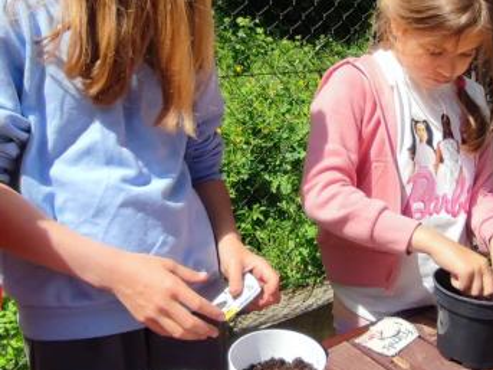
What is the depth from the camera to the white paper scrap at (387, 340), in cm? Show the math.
Opposite edges: (355, 342), (418, 332)
Actual span across the line of sight ≈ 13.9 cm
Span in pixels = √((418 − 355)² + (342 − 332)²) = 64 px
Focal length ≈ 670 px
Depth = focal length × actual span / span in pixels = 670 × 13.9 / 64 = 145.5 cm
